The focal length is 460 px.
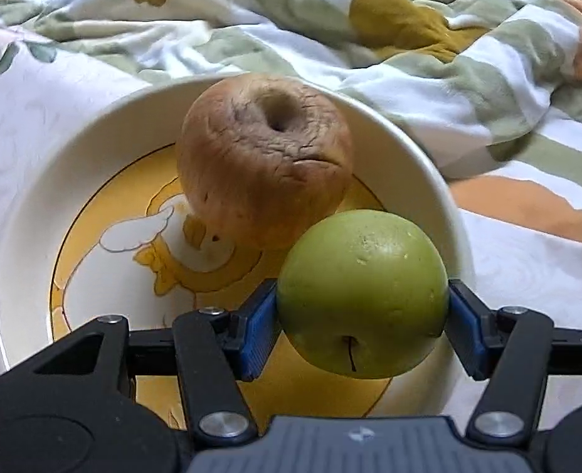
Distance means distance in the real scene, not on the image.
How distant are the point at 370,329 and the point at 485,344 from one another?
0.032 m

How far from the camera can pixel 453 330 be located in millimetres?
118

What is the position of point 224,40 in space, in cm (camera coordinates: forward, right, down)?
(55.5, -9.0, -24.5)

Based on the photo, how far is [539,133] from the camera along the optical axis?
18.95 inches

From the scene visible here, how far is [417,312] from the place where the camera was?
0.117 m

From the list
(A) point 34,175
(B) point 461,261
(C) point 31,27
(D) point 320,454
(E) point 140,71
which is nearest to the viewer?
(D) point 320,454

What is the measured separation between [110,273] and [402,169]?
13.7cm

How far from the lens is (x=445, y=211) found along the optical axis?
0.581 feet

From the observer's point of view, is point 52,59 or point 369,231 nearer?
point 369,231

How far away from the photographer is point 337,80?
51.5 centimetres

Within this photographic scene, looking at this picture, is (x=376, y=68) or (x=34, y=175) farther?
(x=376, y=68)

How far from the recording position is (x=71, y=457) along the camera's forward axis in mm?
52

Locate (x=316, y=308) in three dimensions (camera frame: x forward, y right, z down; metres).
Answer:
(0.121, 0.006, 0.019)

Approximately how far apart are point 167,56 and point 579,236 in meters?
0.501

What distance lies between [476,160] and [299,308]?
1.212ft

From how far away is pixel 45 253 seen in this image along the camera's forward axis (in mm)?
191

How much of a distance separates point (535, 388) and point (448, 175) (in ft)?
1.268

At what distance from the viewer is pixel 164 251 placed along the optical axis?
20.4 cm

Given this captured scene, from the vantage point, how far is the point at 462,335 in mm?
110

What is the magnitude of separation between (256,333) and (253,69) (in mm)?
462

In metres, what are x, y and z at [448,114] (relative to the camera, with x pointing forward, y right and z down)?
(0.403, 0.144, -0.112)

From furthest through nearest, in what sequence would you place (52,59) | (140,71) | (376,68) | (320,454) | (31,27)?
(31,27) > (140,71) > (376,68) > (52,59) > (320,454)

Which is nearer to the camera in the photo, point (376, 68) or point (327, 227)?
point (327, 227)
